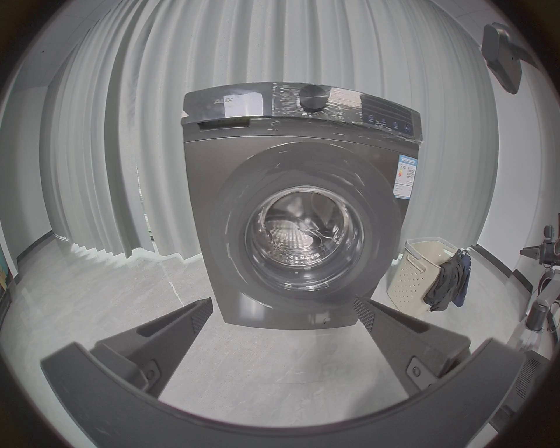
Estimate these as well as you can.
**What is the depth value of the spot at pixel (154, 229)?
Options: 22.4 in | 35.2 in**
35.2 in

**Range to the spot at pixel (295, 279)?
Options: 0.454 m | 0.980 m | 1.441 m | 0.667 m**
0.454 m

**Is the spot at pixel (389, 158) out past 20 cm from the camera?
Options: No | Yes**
Yes

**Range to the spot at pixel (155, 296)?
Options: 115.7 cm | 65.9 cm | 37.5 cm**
65.9 cm

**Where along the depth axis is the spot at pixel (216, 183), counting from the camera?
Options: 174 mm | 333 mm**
333 mm

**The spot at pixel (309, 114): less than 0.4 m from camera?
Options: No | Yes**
Yes

